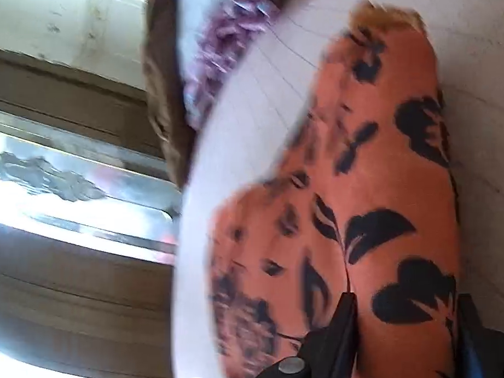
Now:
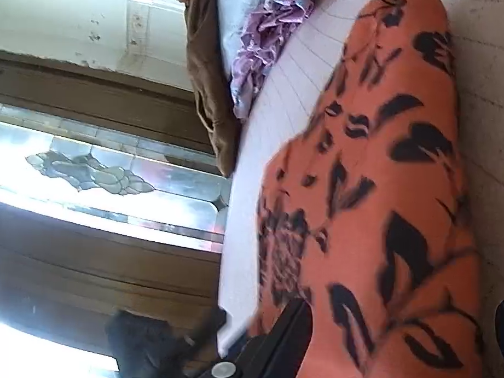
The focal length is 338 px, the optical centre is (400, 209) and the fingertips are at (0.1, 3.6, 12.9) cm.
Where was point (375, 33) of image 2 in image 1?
[349, 83]
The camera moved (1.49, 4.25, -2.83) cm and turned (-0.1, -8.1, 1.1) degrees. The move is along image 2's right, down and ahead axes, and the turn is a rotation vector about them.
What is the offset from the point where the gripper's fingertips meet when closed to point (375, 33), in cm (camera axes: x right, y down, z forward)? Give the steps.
Match in image 1: (349, 83)
Lens distortion: too large to triangulate
Depth by eye ≈ 19.1 cm
Right of the camera ≈ -1.6 cm
Down from the camera ≈ -11.0 cm
Offset = (right, down, depth) − fingertips = (-1.6, -11.0, 19.1) − (0.1, 3.6, 12.9) = (-1.7, -14.6, 6.2) cm
Would the fingertips close on that exact spot? no
